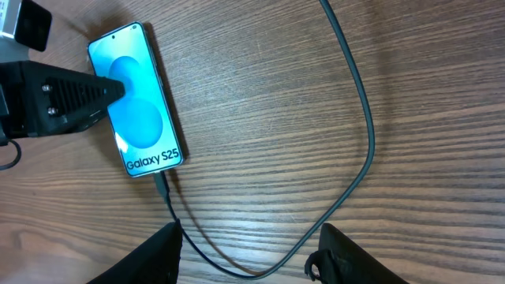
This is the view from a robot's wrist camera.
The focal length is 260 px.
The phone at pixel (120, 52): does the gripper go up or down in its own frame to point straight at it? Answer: up
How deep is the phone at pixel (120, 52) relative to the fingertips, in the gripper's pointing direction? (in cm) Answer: 19.2
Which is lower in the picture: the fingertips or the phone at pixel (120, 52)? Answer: The fingertips
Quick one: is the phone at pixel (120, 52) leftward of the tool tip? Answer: Yes
